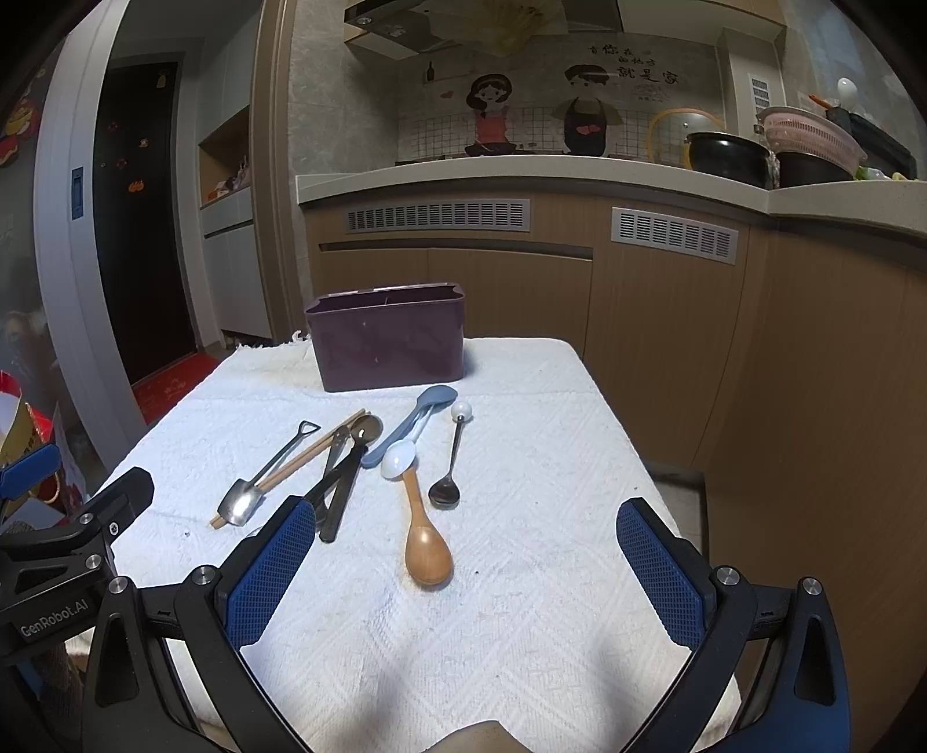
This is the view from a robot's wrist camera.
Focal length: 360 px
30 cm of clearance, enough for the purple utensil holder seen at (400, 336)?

yes

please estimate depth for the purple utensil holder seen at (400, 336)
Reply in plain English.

Somewhere near 40.5 cm.

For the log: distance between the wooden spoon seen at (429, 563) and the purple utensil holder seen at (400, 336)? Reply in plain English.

Around 26.8 cm, point to point.

